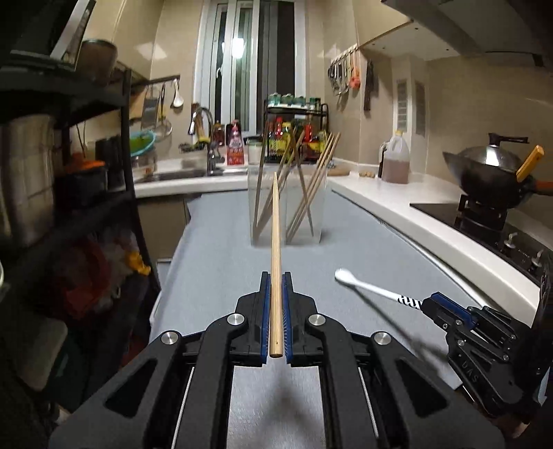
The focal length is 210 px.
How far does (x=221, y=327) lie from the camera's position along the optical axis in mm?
67

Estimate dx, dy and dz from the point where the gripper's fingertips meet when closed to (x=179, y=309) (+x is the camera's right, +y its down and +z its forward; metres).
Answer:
(-0.130, 0.078, 0.116)

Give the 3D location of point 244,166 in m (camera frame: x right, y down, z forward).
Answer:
(-0.198, -0.353, 1.249)

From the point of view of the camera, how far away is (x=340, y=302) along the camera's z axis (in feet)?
0.887

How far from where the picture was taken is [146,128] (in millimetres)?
1094

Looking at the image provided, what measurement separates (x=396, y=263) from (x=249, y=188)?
31.0cm

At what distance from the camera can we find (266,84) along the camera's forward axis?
124.1 cm

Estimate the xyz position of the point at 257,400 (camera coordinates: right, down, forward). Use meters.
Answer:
(-0.017, 0.157, 0.141)

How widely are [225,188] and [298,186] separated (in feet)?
1.597

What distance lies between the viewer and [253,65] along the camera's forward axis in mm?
1173

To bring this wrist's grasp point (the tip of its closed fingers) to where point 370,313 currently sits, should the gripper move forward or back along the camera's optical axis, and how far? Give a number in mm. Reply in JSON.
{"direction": "forward", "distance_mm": 113}

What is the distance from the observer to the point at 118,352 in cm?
42.3

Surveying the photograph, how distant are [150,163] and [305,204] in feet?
3.683

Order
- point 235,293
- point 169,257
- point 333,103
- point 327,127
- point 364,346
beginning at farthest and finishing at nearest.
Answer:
point 327,127 > point 333,103 > point 169,257 > point 235,293 > point 364,346

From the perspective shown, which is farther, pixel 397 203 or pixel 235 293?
pixel 397 203

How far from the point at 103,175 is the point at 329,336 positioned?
0.801 meters

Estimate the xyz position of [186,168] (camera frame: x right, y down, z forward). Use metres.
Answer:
(-0.584, -0.364, 1.244)

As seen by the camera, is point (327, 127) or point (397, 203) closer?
point (397, 203)

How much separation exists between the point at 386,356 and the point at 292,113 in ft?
4.462

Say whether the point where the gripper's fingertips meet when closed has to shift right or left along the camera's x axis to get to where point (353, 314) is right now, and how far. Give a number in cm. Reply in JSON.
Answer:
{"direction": "right", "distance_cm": 10.0}

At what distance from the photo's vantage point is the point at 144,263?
2.646 feet

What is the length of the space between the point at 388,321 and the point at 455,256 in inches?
8.17

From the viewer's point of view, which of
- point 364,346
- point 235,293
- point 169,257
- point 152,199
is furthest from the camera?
point 169,257

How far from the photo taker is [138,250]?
780 mm

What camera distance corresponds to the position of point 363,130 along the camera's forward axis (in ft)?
3.011

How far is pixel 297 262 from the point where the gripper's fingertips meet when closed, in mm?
241
